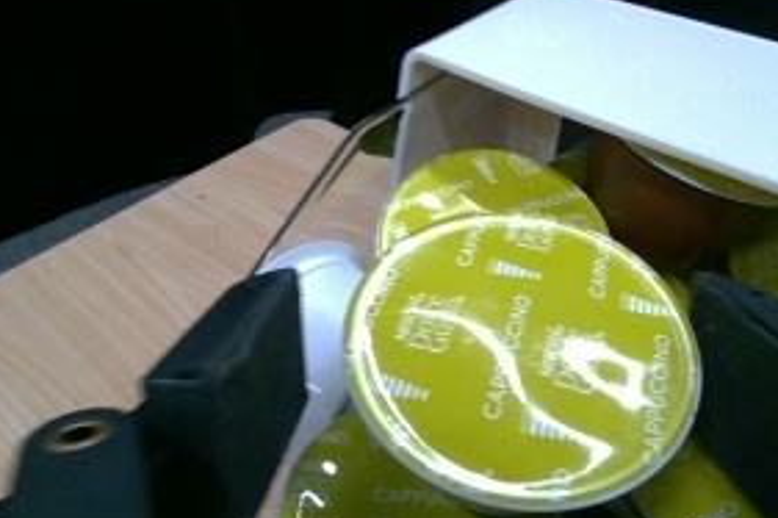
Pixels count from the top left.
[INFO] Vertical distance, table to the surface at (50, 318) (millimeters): 0
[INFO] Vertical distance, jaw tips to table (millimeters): 224
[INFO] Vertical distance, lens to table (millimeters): 309
